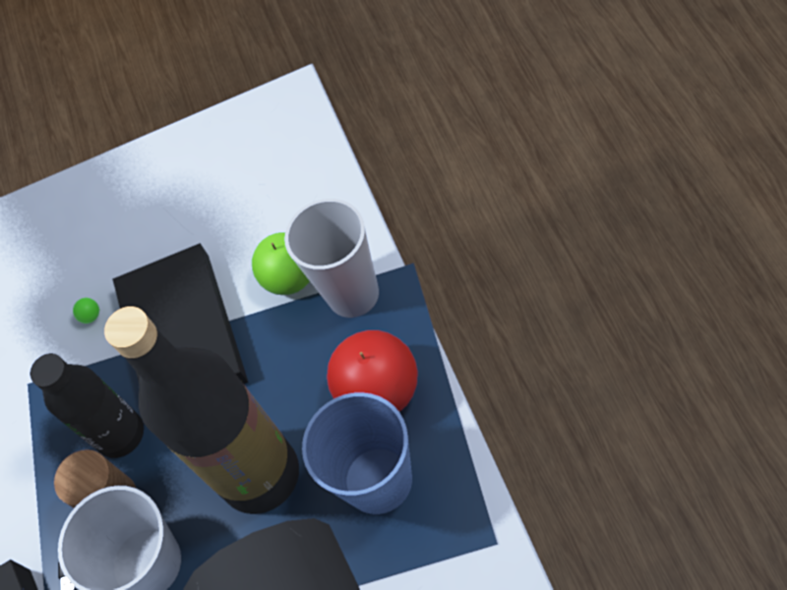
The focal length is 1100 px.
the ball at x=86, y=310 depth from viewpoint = 108.6 centimetres.
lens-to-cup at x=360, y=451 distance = 97.6 centimetres.
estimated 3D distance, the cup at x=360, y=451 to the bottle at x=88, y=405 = 23.8 centimetres.
